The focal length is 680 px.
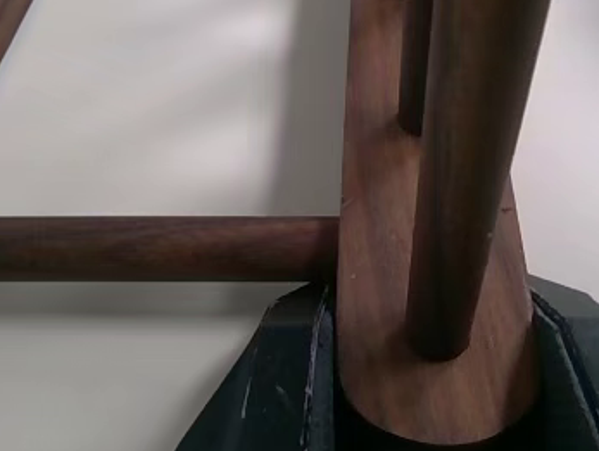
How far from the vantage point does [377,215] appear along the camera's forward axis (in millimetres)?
93

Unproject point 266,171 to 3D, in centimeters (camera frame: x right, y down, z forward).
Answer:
(-0.6, -1.0, 12.6)

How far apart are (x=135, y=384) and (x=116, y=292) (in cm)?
1.7

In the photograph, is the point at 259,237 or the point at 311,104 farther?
the point at 311,104

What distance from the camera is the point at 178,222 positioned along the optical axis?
98 millimetres

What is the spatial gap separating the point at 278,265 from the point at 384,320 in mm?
20

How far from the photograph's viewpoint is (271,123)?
134 millimetres

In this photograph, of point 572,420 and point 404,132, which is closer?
point 572,420

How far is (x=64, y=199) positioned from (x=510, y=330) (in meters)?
0.084

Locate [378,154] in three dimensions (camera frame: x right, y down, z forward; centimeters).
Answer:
(1.2, -1.0, 10.1)

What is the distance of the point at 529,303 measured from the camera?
8.1cm

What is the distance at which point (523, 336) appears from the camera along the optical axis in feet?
0.256

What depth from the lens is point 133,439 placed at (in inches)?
3.71

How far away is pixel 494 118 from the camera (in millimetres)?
56

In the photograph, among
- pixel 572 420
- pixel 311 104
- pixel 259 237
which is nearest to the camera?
pixel 572 420

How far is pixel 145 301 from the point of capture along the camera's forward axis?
0.109 m

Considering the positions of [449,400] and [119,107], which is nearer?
[449,400]

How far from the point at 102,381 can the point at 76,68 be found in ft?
0.261

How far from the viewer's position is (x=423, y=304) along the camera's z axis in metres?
0.073

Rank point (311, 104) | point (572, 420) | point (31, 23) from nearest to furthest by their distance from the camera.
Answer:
point (572, 420), point (311, 104), point (31, 23)

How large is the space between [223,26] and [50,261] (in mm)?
79

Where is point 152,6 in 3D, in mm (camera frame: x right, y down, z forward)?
(-35, -52, 167)

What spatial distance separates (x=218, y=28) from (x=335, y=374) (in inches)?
3.99
